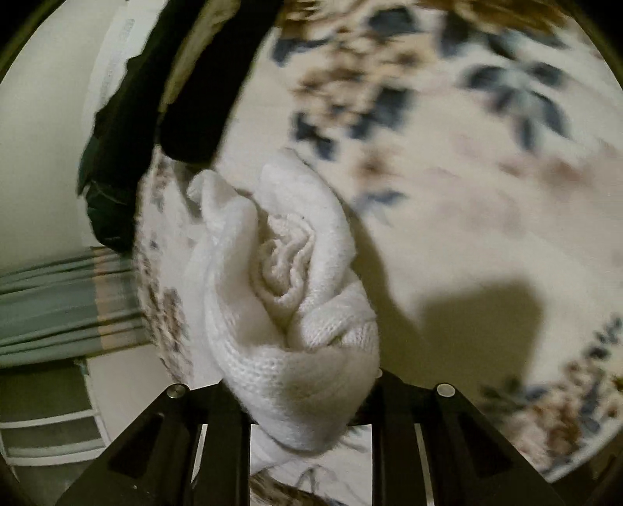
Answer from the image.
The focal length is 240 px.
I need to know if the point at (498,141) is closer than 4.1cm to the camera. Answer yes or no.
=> no
